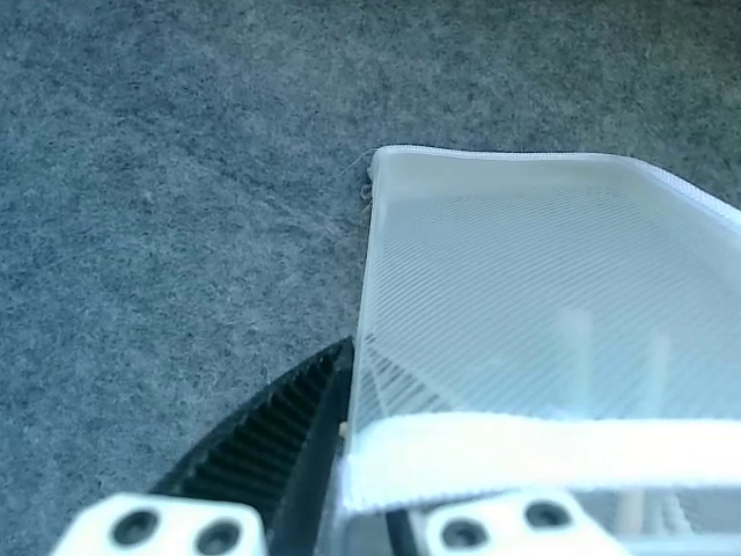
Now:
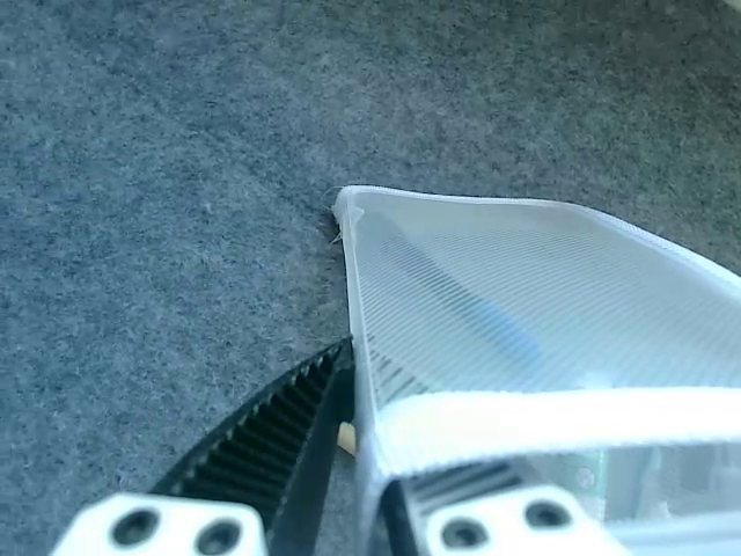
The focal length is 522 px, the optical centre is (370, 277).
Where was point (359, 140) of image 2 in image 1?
[298, 101]
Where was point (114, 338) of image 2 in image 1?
[72, 346]
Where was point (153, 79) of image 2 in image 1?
[69, 66]
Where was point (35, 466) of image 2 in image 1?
[15, 482]
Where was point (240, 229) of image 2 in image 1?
[185, 215]
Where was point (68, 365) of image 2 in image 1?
[31, 379]
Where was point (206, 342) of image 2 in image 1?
[167, 336]
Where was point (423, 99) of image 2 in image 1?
[361, 45]
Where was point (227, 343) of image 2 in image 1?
[189, 334]
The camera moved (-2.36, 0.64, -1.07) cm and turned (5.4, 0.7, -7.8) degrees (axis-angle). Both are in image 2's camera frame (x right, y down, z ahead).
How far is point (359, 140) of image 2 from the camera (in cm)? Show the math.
Match in image 1: (298, 101)
Lens distortion: small
Corrected for the turn = (298, 101) rotated by (-5.4, -0.7, 7.8) degrees = (314, 146)
Parallax in x = 314 - 359 = -45 px
Pixels from centre = 314 - 370 = -56 px
Depth = (focal length · move right - pixels from centre · move ahead) / parallax = (522 · (-2.36) - (-56) · (-1.07)) / (-45) = (-1231.92 - 59.92) / (-45) = -1291.84 / (-45) = 28.7 cm
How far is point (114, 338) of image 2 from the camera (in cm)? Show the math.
Match in image 1: (72, 346)
Lens distortion: small
Corrected for the turn = (72, 346) rotated by (-5.4, -0.7, 7.8) degrees = (49, 355)
Parallax in x = 49 - 114 = -65 px
Pixels from centre = 49 - 370 = -321 px
Depth = (focal length · move right - pixels from centre · move ahead) / parallax = (522 · (-2.36) - (-321) · (-1.07)) / (-65) = (-1231.92 - 343.47) / (-65) = -1575.39 / (-65) = 24.2 cm
